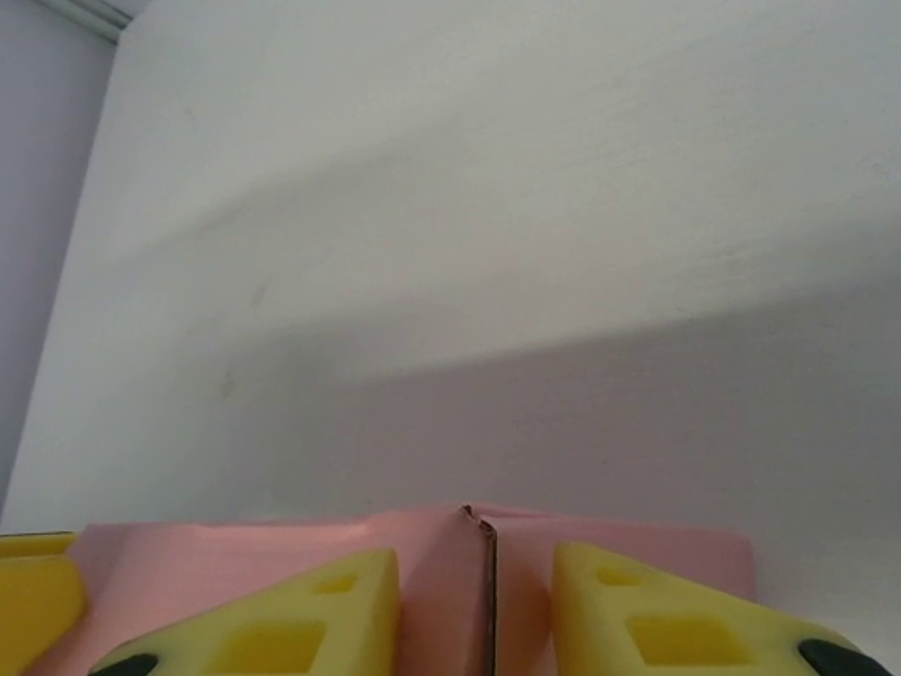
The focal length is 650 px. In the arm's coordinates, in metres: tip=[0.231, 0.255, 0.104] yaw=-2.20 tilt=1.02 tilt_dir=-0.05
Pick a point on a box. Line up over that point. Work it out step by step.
Box: at (436, 593)
Where the gripper would land: (470, 573)
Gap right in the picture ≈ 0.003 m
Gap up in the picture ≈ -0.002 m
Picture right, in the arm's axes = (cos(yaw), sin(yaw)) = (cos(-2.20), sin(-2.20)) = (-0.589, -0.808)
Picture up, in the arm's axes = (-sin(yaw), cos(yaw)) = (0.808, -0.589)
Move = gap right · picture right + gap up · picture up = 0.003 · (-0.589, -0.808) + (-0.002) · (0.808, -0.589) = (-0.003, -0.001) m
New position = tip + move = (0.231, 0.255) + (-0.003, -0.001) = (0.228, 0.254) m
Distance to move = √((-0.003)² + (-0.001)²) = 0.003 m
Lined up already (within 0.02 m)? 0.003 < 0.02, so yes
